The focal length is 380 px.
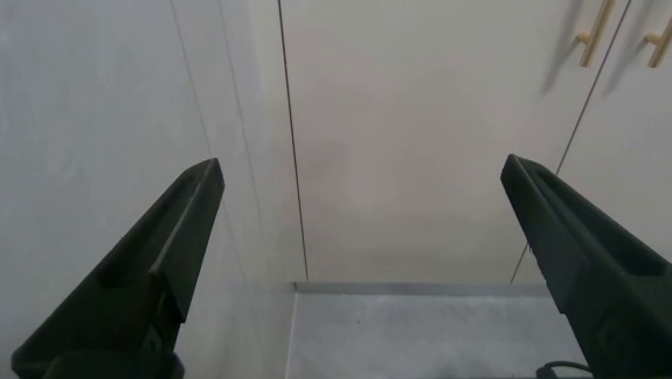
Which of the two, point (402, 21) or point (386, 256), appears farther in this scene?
point (386, 256)

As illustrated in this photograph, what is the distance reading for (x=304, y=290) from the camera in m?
0.857

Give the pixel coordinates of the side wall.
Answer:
(81,111)

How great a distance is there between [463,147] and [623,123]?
8.00 inches

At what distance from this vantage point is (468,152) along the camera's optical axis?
511mm

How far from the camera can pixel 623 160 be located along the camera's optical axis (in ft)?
1.697

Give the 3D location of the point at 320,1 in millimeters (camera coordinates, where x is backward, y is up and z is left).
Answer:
(-396, 197, 16)

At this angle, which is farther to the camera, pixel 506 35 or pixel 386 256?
pixel 386 256

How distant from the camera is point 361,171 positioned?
53.6cm

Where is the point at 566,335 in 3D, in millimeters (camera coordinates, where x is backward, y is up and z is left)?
(-801, -309, -489)

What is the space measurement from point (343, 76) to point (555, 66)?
247 millimetres

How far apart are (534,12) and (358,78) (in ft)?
0.657

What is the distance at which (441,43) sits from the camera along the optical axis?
0.421m

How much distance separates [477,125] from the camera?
1.592ft

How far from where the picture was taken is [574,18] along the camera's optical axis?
0.401 m

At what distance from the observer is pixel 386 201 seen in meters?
0.573

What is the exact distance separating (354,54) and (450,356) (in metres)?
0.627
